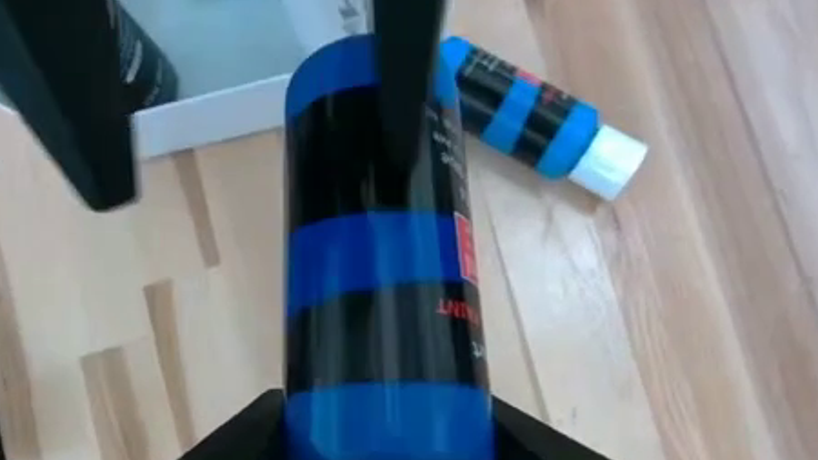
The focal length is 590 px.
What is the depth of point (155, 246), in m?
0.308
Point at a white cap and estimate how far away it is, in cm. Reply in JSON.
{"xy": [617, 151], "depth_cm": 24.5}
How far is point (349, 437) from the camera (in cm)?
8.0
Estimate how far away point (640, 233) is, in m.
0.270
